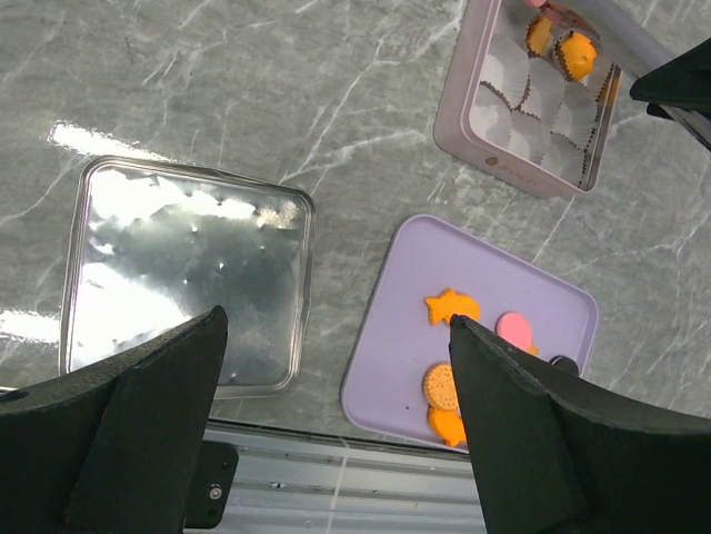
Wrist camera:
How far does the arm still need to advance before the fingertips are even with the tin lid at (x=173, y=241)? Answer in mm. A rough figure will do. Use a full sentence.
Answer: Only counting the approach direction, the tin lid at (x=173, y=241) is forward of the fingertip plane by 160 mm.
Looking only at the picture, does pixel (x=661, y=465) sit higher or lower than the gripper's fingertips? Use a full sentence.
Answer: In the picture, pixel (x=661, y=465) appears lower than the gripper's fingertips.
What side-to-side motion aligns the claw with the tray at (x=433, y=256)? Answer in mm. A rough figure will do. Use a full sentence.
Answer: Measured sideways from the fingers, the position of the tray at (x=433, y=256) is 86 mm to the right.
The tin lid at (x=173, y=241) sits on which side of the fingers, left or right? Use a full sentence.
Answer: The lateral correction needed for the tin lid at (x=173, y=241) is to the left.
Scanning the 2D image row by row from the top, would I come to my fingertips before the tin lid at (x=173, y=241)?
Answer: No.
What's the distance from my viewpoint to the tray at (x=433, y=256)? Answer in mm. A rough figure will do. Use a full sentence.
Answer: From the viewpoint of this photo, the tray at (x=433, y=256) is 452 mm away.
